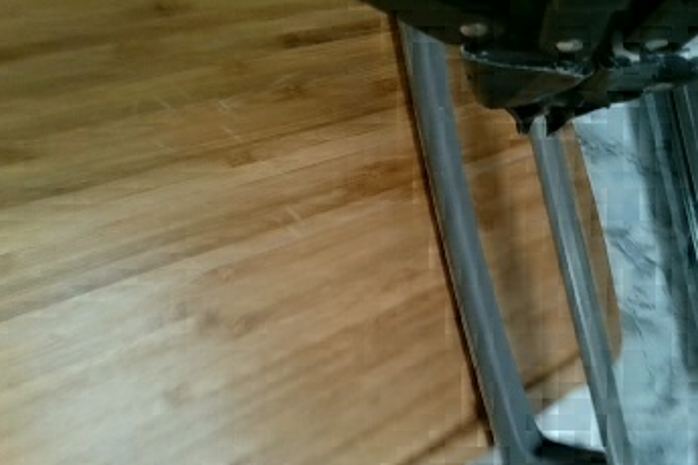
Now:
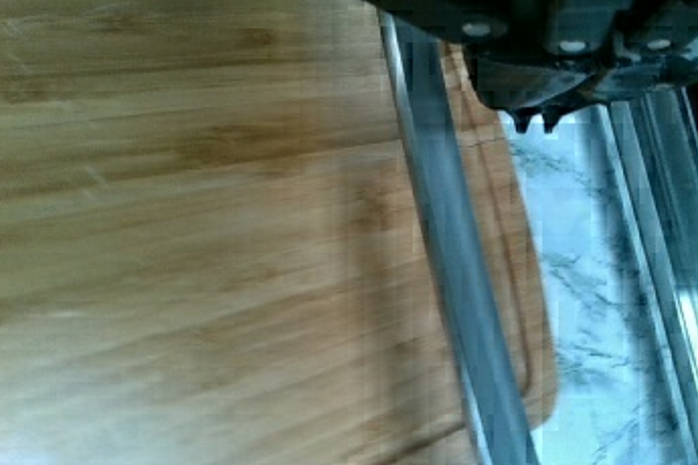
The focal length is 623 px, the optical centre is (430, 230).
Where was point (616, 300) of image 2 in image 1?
[659, 260]
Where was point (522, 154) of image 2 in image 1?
[587, 143]
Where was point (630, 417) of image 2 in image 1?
[670, 353]
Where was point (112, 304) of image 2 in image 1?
[316, 308]
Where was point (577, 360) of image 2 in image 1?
[633, 313]
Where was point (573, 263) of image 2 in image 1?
[627, 233]
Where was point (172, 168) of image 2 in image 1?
[342, 202]
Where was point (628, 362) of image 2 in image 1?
[668, 310]
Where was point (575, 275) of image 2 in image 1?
[629, 243]
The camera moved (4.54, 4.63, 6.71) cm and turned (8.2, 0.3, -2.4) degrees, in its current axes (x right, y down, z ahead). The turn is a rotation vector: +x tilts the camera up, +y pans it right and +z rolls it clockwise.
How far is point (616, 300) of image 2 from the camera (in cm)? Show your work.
In image 1: (659, 260)
Lens distortion: small
With the camera's turn undone = (659, 260) rotated by (-8.2, -0.3, 2.4) degrees = (656, 360)
Parallax in y = 360 - 300 = 60 px
Pixels from centre = 360 - 230 = 130 px
Depth = (focal length * move down - pixels from centre * move ahead) / parallax = (623 * 4.63 - 130 * 6.71) / 60 = (2884.49 - 872.3) / 60 = 2012.19 / 60 = 33.5 cm
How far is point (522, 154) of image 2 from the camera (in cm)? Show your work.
In image 1: (587, 143)
Lens distortion: small
With the camera's turn undone = (587, 143) rotated by (-8.2, -0.3, 2.4) degrees = (584, 239)
Parallax in y = 239 - 154 = 85 px
Pixels from centre = 239 - 230 = 9 px
Depth = (focal length * move down - pixels from centre * move ahead) / parallax = (623 * 4.63 - 9 * 6.71) / 85 = (2884.49 - 60.39) / 85 = 2824.1 / 85 = 33.2 cm
